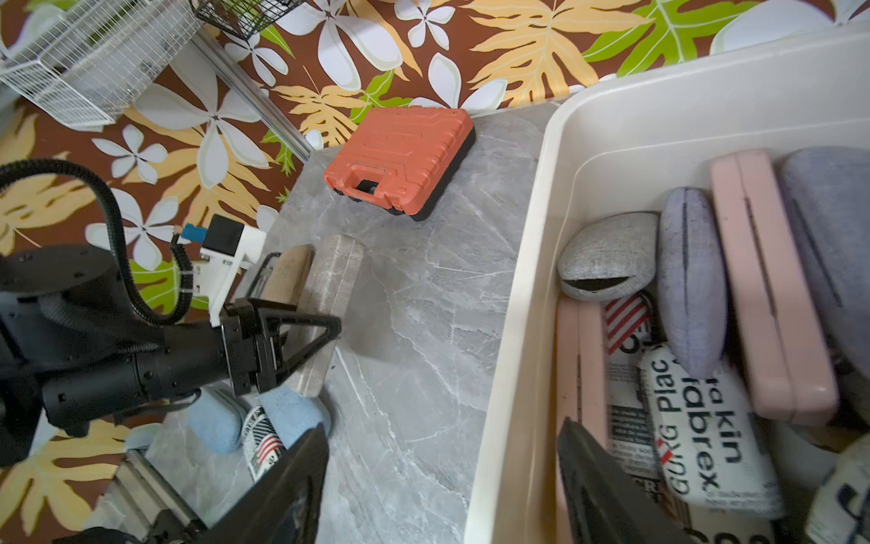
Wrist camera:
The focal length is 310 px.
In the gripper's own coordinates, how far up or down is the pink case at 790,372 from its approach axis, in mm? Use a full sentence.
For the arm to point straight at the pink case at 790,372, its up/down shift in the tool frame is 27 millimetres down.
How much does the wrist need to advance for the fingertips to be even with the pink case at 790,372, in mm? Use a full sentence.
The approach-axis offset between the TCP and the pink case at 790,372 is 58 millimetres.
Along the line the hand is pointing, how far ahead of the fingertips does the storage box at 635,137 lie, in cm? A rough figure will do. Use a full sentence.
The gripper's remaining advance to be level with the storage box at 635,137 is 20 centimetres.
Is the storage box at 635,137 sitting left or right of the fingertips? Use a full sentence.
Relative to my fingers, the storage box at 635,137 is on my right.
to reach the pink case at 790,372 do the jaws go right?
Yes
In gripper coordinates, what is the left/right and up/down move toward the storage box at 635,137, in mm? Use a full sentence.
To center the storage box at 635,137 on the tool axis, the gripper moves 158 millimetres to the right and 69 millimetres up.
